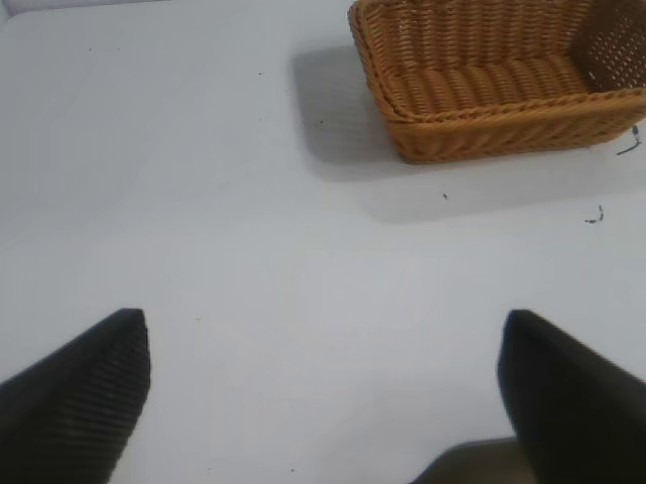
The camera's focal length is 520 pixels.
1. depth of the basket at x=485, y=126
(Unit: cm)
about 38.0 cm
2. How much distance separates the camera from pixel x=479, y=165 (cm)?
about 44.5 cm
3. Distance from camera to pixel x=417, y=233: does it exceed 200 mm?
yes
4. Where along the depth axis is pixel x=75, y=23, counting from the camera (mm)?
about 580 mm
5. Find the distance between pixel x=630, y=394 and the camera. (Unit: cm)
about 8.5 cm
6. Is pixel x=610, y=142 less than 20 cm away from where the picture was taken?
no
